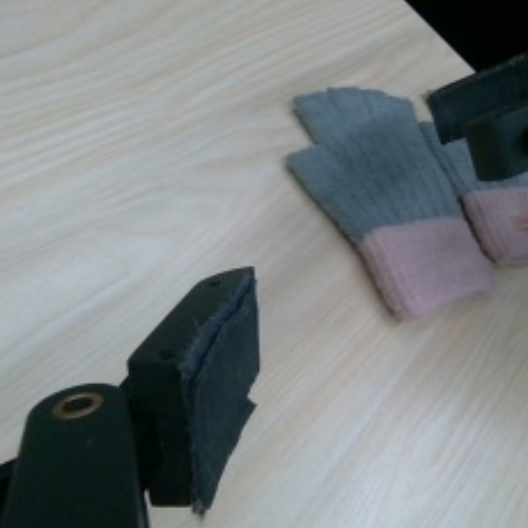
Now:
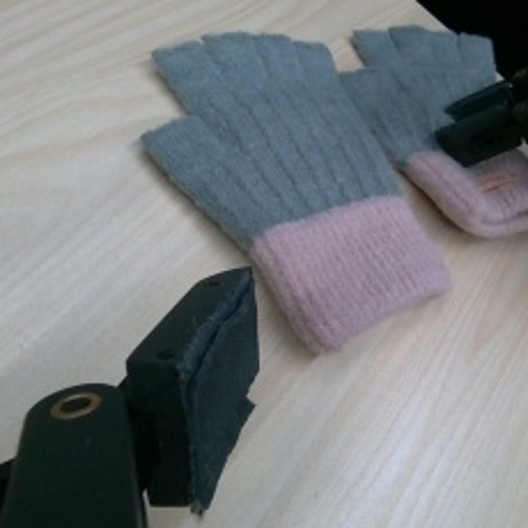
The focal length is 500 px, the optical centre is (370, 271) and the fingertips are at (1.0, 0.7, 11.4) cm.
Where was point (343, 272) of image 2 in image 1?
[424, 265]
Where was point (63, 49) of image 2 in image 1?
[233, 90]
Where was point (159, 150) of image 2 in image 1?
[300, 167]
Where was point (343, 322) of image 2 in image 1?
[424, 299]
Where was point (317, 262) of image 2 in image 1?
[407, 256]
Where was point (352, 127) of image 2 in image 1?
[428, 163]
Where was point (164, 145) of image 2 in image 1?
[303, 164]
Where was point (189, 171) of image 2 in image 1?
[319, 183]
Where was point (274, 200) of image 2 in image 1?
[376, 210]
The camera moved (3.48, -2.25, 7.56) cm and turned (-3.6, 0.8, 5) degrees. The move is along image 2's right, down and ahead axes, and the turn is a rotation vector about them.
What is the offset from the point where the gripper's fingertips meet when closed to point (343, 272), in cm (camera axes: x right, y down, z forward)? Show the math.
Same point in image 1: (424, 265)
Lens distortion: small
Corrected for the turn = (424, 265) rotated by (3.6, -0.8, -5) degrees = (415, 229)
Disparity in x = 415 - 343 = 72 px
Pixels from centre = 415 - 370 = 45 px
Depth = (focal length * move right - pixels from centre * move ahead) / disparity = (500 * 3.48 - 45 * 7.56) / 72 = (1740 - 340.2) / 72 = 1399.8 / 72 = 19.4 cm
Right of the camera = (x - centre x) * depth / focal length = (343 - 370) * 19.4 / 500 = -1.0 cm
Down from the camera = (y - centre y) * depth / focal length = (272 - 271) * 19.4 / 500 = 0.0 cm
Offset = (right, down, depth) - fingertips = (-1.0, 0.0, 19.4) - (1.0, 0.7, 11.4) = (-2.0, -0.7, 8.0) cm
Between the fingers? no
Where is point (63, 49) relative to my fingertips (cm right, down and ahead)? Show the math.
Same point in image 1: (233, 90)
Lens distortion: small
Corrected for the turn = (233, 90) rotated by (3.6, -0.8, -5) degrees = (205, 66)
Disparity in x = 205 - 63 = 142 px
Pixels from centre = 205 - 370 = -165 px
Depth = (focal length * move right - pixels from centre * move ahead) / disparity = (500 * 3.48 - (-165) * 7.56) / 142 = (1740 - (-1247.4)) / 142 = 2987.4 / 142 = 21.0 cm
Right of the camera: about -13.0 cm
Down from the camera: about -9.5 cm
Offset = (right, down, depth) - fingertips = (-13.0, -9.5, 21.0) - (1.0, 0.7, 11.4) = (-14.0, -10.2, 9.6) cm
Between the fingers? no
